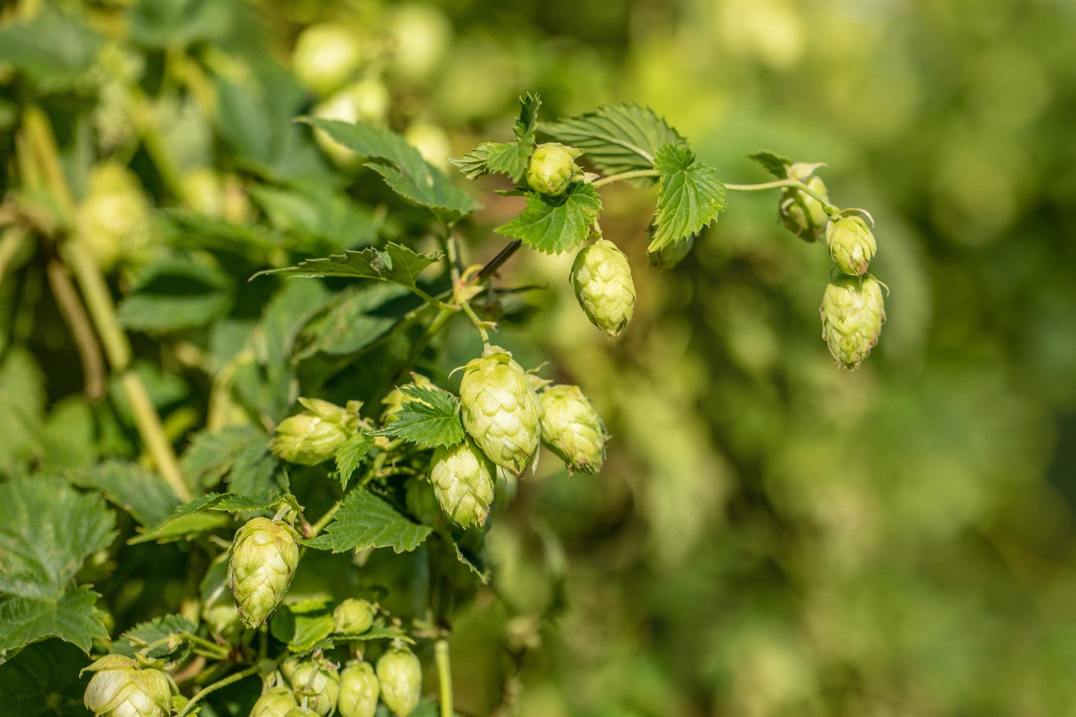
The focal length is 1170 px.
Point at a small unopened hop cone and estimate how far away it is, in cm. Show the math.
Position in the image: (262, 567)
Endpoints: (248, 627), (271, 520)
Size in pixels = sqrt((271 - 248)^2 + (627 - 520)^2) = 109 px
True size: about 3.0 cm
Depth = focal length * true size / size in pixels = 1170 * 3.0 / 109 = 32.2 cm
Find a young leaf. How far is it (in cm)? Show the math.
Position in the image: (616, 137)
Endpoints: (539, 128), (683, 141)
Size in pixels = sqrt((683 - 539)^2 + (141 - 128)^2) = 145 px
True size: about 4.8 cm
Depth = focal length * true size / size in pixels = 1170 * 4.8 / 145 = 38.7 cm
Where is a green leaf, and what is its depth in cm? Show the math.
Position in the image: (402, 167)
Endpoints: (315, 118), (470, 212)
Size in pixels = sqrt((470 - 315)^2 + (212 - 118)^2) = 181 px
True size: about 6.1 cm
Depth = focal length * true size / size in pixels = 1170 * 6.1 / 181 = 39.4 cm
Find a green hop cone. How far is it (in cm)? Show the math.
Position in the image: (500, 408)
Endpoints: (484, 351), (519, 474)
Size in pixels = sqrt((519 - 484)^2 + (474 - 351)^2) = 128 px
True size: about 3.6 cm
Depth = focal length * true size / size in pixels = 1170 * 3.6 / 128 = 32.9 cm
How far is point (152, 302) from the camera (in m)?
0.499
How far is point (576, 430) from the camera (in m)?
0.338
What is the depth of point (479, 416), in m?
0.323
